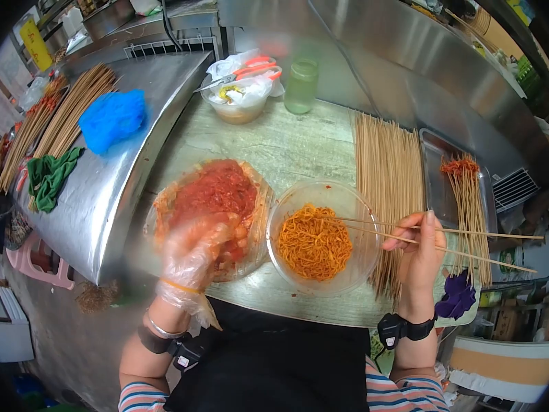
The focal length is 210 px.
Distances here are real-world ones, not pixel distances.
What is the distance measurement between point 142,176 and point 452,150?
852mm

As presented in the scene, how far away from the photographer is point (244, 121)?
1.548 feet

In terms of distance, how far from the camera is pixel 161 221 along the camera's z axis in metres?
0.33

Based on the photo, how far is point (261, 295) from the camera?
37.0 cm

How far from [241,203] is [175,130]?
30.2cm

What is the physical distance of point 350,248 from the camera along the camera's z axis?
345mm

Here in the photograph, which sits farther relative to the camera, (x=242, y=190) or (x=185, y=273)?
(x=242, y=190)

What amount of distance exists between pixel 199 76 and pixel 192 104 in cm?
9.5

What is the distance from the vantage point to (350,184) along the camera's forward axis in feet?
1.45

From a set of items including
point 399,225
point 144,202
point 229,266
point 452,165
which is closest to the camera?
point 399,225

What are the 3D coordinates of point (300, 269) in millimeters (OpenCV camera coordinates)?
(43, 104, 335)

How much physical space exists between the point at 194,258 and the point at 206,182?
181 millimetres

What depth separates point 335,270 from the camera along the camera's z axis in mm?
329

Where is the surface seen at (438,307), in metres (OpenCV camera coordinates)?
(0.402, 0.248, 0.351)

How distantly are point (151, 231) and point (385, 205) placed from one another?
19.27 inches

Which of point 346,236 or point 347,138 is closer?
point 346,236

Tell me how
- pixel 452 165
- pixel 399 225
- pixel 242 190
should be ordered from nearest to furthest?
pixel 399 225
pixel 242 190
pixel 452 165

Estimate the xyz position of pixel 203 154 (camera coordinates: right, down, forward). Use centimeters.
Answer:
(-16.2, -11.8, 45.3)

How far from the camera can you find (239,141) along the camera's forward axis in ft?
1.53

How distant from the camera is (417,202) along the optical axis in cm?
42.3

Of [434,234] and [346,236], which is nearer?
[434,234]

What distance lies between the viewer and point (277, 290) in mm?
373

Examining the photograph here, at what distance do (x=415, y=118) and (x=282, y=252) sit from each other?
56.1 cm
